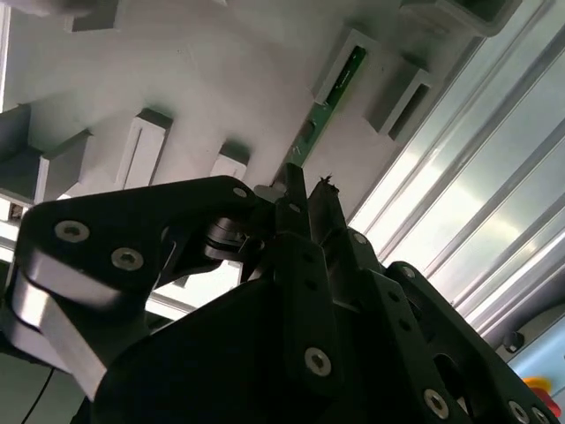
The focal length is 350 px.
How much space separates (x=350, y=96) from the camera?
0.186 meters

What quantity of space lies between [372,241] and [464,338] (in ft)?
0.488

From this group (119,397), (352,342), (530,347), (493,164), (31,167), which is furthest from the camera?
(530,347)

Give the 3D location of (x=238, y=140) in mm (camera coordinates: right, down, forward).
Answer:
(-24, -39, 199)

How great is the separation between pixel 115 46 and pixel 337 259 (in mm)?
153

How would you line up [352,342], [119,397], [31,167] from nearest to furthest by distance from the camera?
[119,397] → [352,342] → [31,167]

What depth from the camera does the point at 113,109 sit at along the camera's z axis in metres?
0.190

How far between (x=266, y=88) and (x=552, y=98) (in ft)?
0.525

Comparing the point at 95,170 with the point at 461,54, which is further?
the point at 95,170

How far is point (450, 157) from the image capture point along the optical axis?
0.212 meters

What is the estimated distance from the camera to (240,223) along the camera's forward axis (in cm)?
10.7

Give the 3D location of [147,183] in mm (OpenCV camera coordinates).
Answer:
(-78, -16, 204)

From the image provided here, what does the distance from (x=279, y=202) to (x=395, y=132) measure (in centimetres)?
9.0

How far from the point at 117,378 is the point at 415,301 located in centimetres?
8.7

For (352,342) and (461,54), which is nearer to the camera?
(352,342)

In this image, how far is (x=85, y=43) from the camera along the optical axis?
6.83 inches

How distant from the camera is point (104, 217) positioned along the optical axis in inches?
3.02

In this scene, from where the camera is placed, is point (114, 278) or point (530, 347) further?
point (530, 347)

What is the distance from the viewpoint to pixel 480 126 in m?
0.202

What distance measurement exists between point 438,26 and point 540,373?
0.251 meters

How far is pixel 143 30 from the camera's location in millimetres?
170

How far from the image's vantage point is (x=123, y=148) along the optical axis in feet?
0.661

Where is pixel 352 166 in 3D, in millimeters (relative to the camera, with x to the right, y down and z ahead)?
(42, -26, 207)
